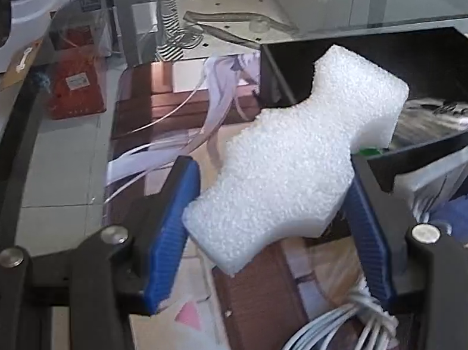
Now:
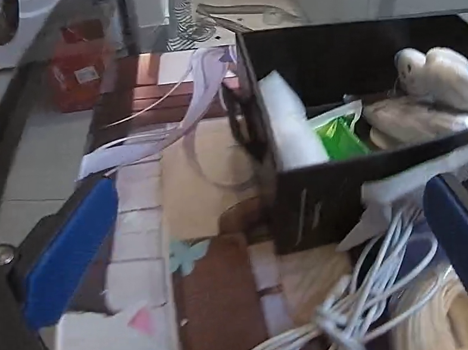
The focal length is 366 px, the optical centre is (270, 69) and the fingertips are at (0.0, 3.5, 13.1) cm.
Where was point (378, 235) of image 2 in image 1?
[401, 222]
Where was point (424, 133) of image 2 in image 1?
[430, 133]
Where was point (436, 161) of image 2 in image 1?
[452, 156]
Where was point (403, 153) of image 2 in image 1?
[419, 150]
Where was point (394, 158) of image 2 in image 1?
[415, 154]
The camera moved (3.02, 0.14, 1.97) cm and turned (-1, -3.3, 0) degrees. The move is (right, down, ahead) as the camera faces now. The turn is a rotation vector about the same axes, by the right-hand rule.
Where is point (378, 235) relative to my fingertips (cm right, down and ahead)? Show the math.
In image 1: (401, 222)
Lens distortion: too large to triangulate
Estimated depth ≈ 17.5 cm
Right of the camera ≈ 5.8 cm
Down from the camera ≈ 8.9 cm
From the fingertips = (right, down, depth) - fingertips = (5.8, 8.9, 17.5) - (0.0, 3.5, 13.1) = (5.8, 5.4, 4.4) cm
Would closing now pinch that exact spot? no
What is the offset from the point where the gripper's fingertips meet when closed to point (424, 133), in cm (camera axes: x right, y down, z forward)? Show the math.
In image 1: (430, 133)
Lens distortion: too large to triangulate
Estimated depth ≈ 19.9 cm
Right of the camera ≈ 9.0 cm
Down from the camera ≈ 3.8 cm
From the fingertips = (right, down, depth) - fingertips = (9.0, 3.8, 19.9) - (0.0, 3.5, 13.1) = (9.0, 0.3, 6.8) cm
Would closing now pinch that exact spot? no
